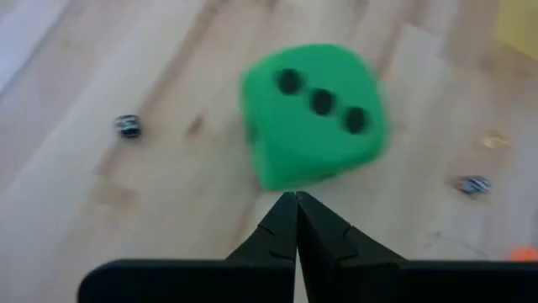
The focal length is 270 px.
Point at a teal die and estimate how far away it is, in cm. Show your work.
Position in the image: (314, 117)
Opposite edges: (298, 47), (327, 176)
Apparent size = √((327 − 298)² + (176 − 47)²) = 132 px
Actual size ≈ 7.6 cm
Distance = focal length × actual size ÷ apparent size = 270 × 7.6 ÷ 132 = 15.5 cm
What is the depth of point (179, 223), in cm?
20.3
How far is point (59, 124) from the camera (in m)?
0.21
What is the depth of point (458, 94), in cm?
26.4
